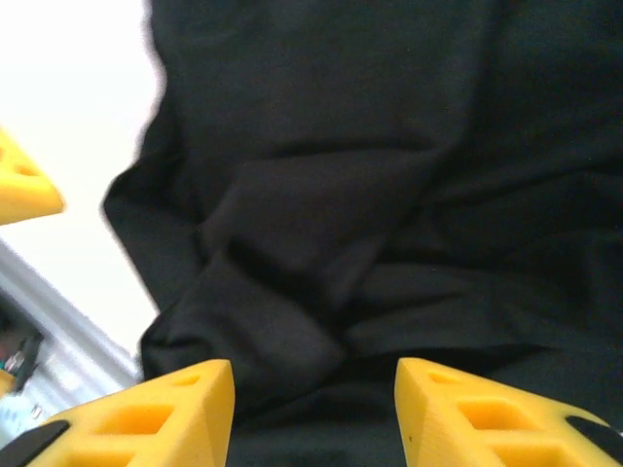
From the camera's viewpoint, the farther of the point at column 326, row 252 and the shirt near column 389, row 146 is the point at column 326, row 252.
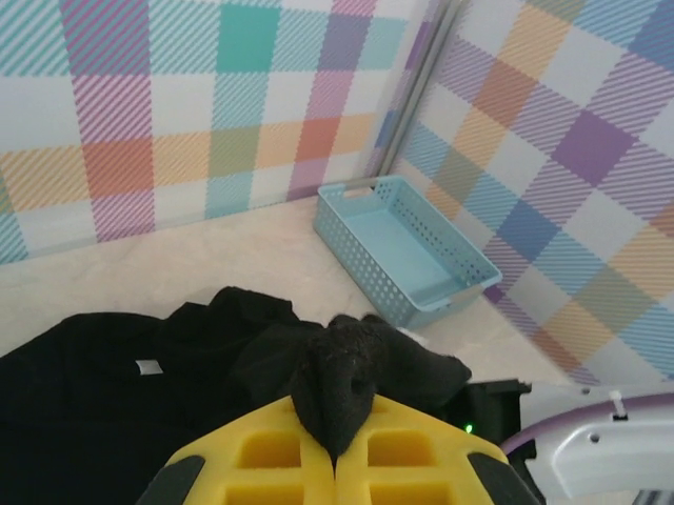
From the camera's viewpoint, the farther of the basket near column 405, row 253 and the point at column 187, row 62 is the basket near column 405, row 253.
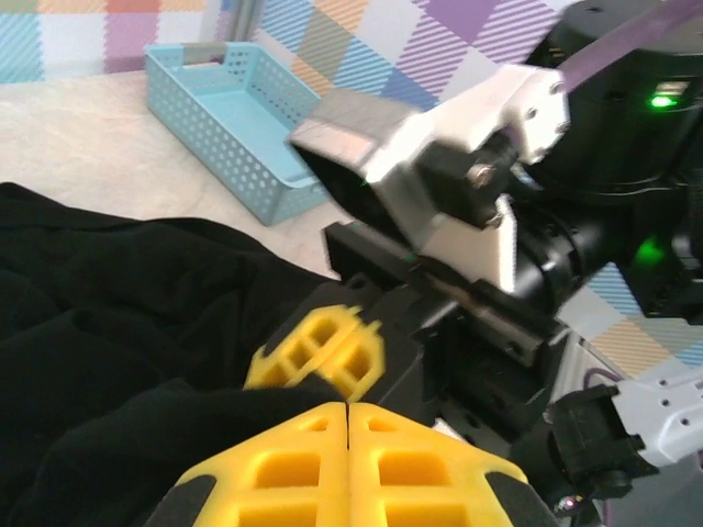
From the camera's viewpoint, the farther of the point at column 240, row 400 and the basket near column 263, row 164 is the basket near column 263, row 164.
